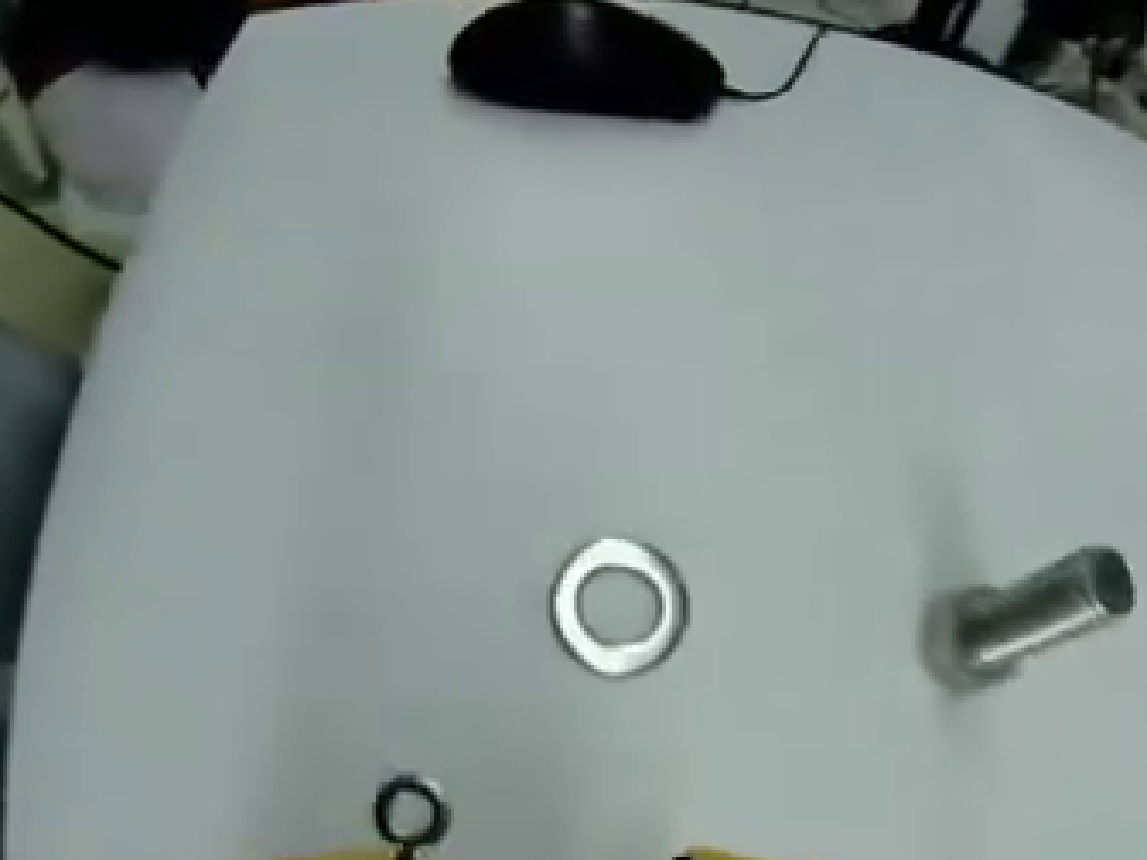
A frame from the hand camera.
Would you mind estimating how wide the small washer near (602, 656) is (centimeters)? 3.4
quick check: the small washer near (602, 656) or the black mouse closer to cam? small washer
